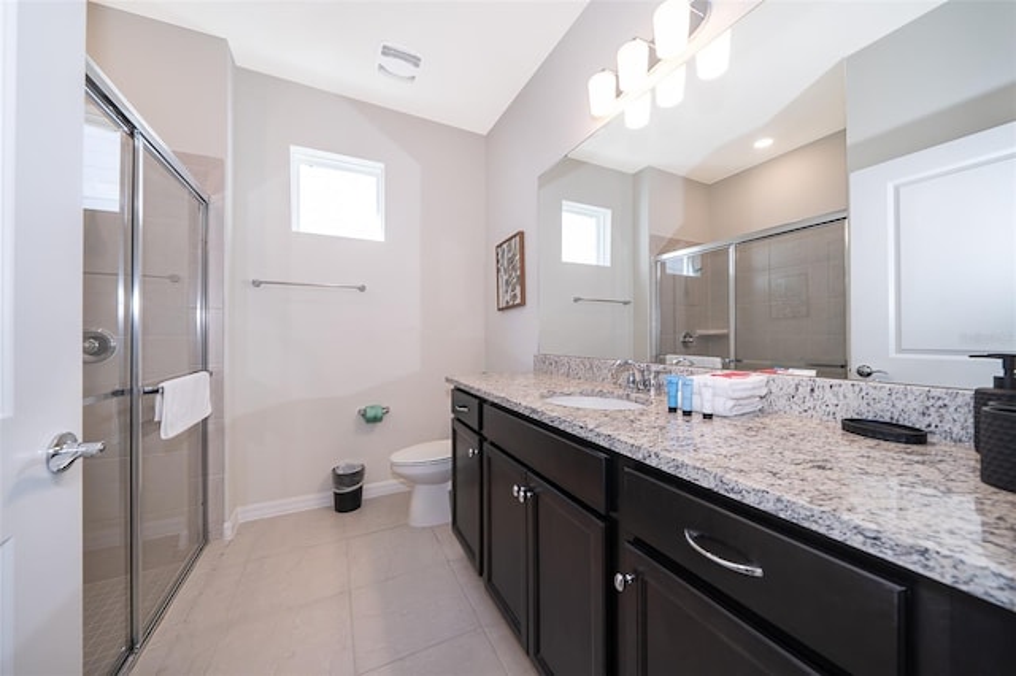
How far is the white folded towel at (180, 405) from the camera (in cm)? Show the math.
Edge pixels: (208, 372), (160, 439)
Real size ~ 34.0 cm
Size in the image = sqrt((208 - 160)**2 + (439 - 372)**2) = 82 px
Focal length ~ 350 px
Depth = focal length * real size / size in the image = 350 * 34.0 / 82 = 145.1 cm
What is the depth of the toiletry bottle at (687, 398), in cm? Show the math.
Edge pixels: (687, 376), (686, 415)
Real size ~ 10.4 cm
Size in the image = sqrt((687 - 686)**2 + (415 - 376)**2) = 39 px
Depth = focal length * real size / size in the image = 350 * 10.4 / 39 = 93.3 cm
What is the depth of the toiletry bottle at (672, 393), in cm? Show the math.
Edge pixels: (672, 374), (672, 412)
Real size ~ 10.6 cm
Size in the image = 412 - 374 = 38 px
Depth = focal length * real size / size in the image = 350 * 10.6 / 38 = 97.6 cm
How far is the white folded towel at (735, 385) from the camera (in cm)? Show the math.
Edge pixels: (695, 385), (767, 385)
Real size ~ 18.5 cm
Size in the image = 767 - 695 = 72 px
Depth = focal length * real size / size in the image = 350 * 18.5 / 72 = 89.9 cm
